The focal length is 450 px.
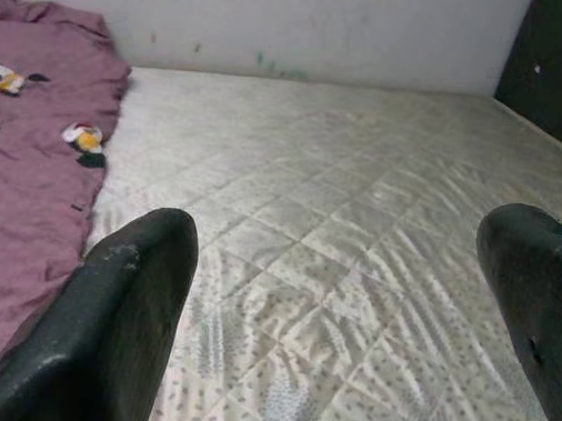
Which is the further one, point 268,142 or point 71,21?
point 71,21

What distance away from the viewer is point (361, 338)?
580 millimetres

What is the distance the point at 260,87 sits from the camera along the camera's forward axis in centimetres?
127.9

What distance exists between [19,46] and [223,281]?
2.634ft

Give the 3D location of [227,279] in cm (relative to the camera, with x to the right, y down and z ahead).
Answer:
(-7.5, 9.5, 63.7)

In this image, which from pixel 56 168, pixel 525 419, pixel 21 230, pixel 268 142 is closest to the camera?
pixel 525 419

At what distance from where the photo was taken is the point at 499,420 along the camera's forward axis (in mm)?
504

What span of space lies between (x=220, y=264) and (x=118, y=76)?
640 millimetres

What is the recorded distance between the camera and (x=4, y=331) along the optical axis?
1.648 feet

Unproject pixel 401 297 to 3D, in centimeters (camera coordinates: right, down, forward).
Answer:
(17.6, 12.6, 65.1)

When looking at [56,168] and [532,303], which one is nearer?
[532,303]

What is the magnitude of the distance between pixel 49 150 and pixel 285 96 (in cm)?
64.7

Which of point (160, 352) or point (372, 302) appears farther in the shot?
point (372, 302)

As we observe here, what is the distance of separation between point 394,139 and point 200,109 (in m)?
0.483

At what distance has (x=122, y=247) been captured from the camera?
7.7cm

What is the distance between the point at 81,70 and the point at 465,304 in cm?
94.2

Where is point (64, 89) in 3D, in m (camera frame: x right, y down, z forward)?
(-0.460, -0.260, 0.990)

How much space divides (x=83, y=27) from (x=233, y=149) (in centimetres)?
53.8

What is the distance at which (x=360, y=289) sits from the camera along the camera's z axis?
656 mm

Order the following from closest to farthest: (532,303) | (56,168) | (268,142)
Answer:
(532,303), (56,168), (268,142)

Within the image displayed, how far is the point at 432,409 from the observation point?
1.662 feet

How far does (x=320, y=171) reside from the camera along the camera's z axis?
3.037 ft

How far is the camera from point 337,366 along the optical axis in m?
0.542
